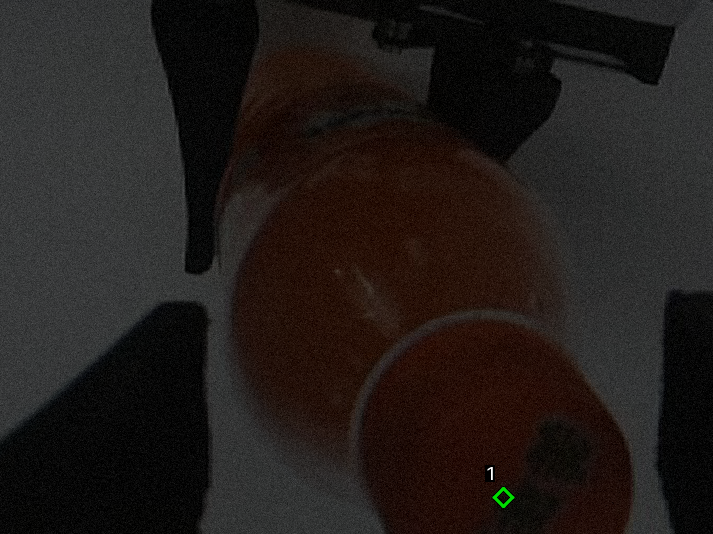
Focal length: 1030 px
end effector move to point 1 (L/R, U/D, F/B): 1 cm right / 1 cm down / 1 cm back
